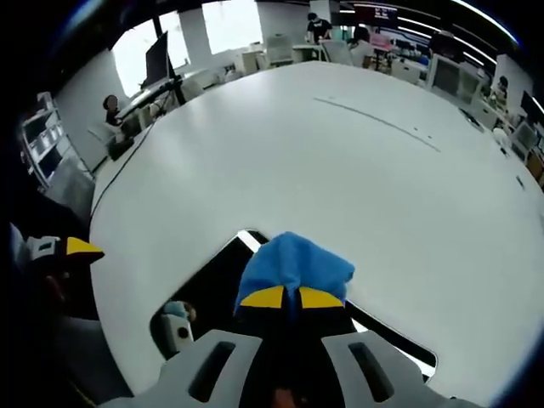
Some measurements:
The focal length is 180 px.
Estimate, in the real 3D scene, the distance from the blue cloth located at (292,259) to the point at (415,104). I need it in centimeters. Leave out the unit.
55.5
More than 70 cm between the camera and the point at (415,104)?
No
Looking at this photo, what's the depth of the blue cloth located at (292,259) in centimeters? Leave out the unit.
12.5
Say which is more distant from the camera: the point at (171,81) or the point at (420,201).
point at (171,81)
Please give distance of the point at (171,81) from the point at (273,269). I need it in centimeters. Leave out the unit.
78.7
